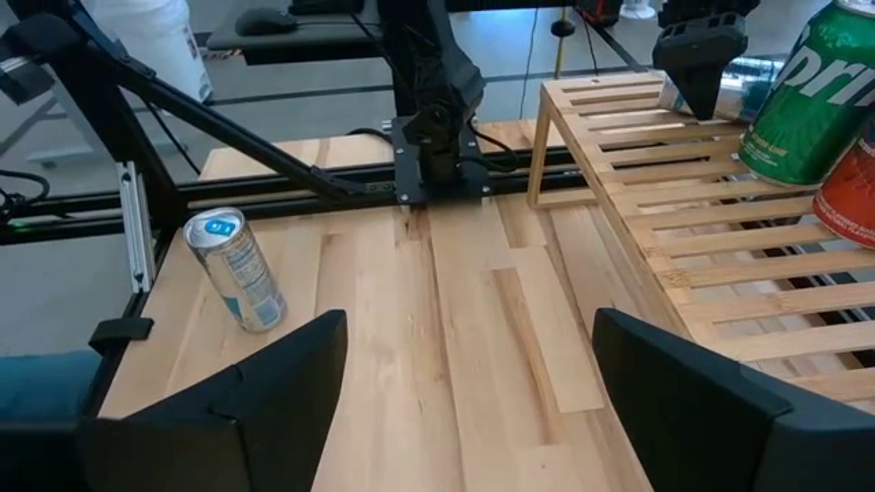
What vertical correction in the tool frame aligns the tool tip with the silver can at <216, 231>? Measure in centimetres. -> Go 6.4 cm down.
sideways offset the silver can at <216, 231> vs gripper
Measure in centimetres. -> 19.7 cm left or so.
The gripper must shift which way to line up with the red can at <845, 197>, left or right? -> Right, I think.
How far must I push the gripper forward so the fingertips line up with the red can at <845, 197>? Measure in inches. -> Estimated 7.3 in.
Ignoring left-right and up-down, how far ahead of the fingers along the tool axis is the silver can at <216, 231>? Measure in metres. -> 0.265 m more.
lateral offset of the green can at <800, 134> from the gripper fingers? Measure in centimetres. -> Probably 24.6 cm right.
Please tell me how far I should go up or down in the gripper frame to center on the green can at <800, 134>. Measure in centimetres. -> It's 2.3 cm up in the gripper's frame.
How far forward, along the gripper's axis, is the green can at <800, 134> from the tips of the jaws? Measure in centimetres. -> 21.9 cm in the pointing direction.
